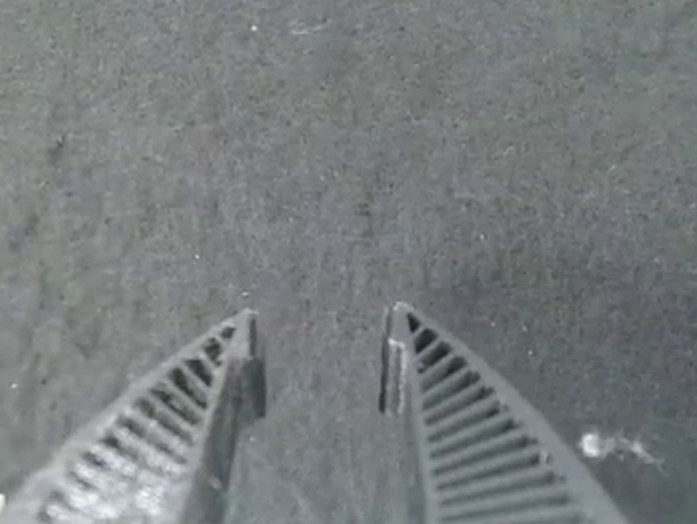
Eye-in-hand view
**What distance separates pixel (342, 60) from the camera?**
Approximately 7.6 in.

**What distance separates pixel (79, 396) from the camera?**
Approximately 7.3 in.

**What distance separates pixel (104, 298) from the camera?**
Approximately 7.5 in.

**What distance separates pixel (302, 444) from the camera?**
Approximately 6.6 in.

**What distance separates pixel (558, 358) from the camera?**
Approximately 6.3 in.

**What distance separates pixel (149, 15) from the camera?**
Approximately 8.4 in.

